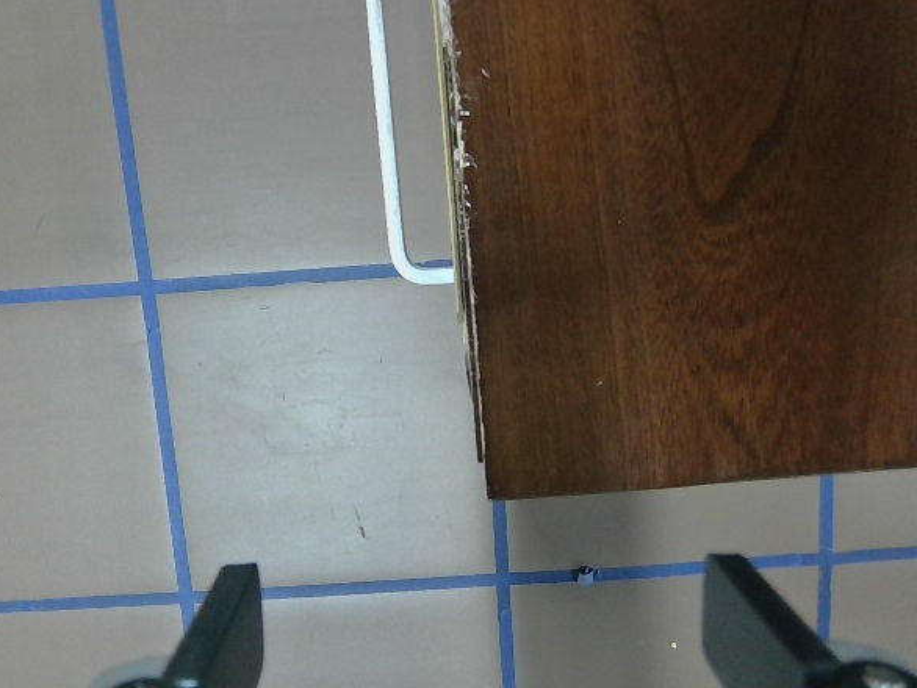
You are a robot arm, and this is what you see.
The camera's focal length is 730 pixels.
(1) Give me the fingertip distance to the handle seen at (410, 272). (in cm)
Solution: 20.8
